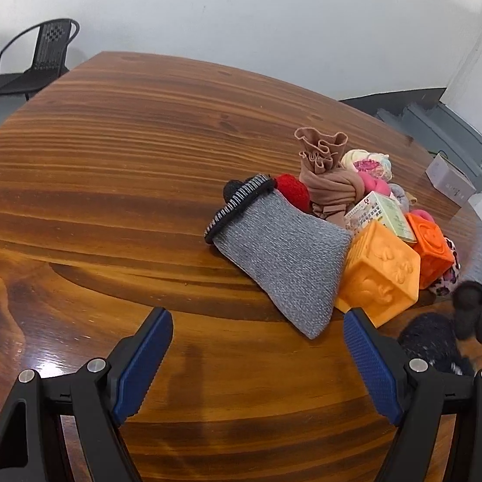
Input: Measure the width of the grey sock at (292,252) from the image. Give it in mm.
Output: 61 millimeters
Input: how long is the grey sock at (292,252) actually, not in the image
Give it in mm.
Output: 90 millimeters
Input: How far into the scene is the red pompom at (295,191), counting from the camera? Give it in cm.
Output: 22.2 centimeters
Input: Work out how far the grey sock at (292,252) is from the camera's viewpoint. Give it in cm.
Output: 16.5 centimeters
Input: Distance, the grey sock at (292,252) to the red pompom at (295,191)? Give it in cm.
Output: 7.5 centimeters
